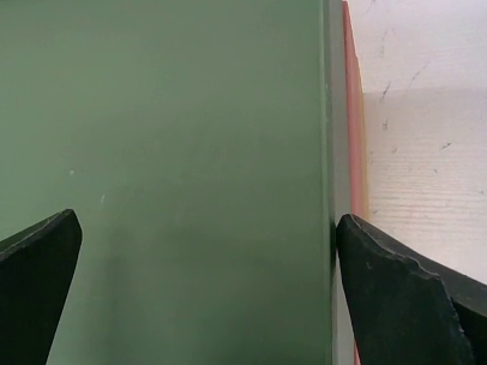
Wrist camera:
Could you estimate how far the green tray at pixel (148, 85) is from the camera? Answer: About 17.1 centimeters.
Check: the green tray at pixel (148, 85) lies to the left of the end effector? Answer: Yes.
